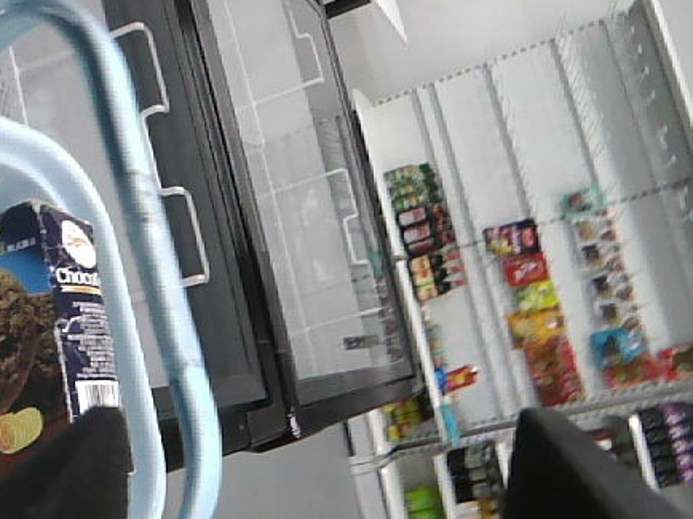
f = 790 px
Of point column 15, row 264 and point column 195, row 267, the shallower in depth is point column 15, row 264.
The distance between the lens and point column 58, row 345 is 0.33 metres.
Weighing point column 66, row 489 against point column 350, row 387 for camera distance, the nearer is point column 66, row 489.
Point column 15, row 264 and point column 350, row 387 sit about 0.98 metres from each other.
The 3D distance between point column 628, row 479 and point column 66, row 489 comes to 0.07 metres.
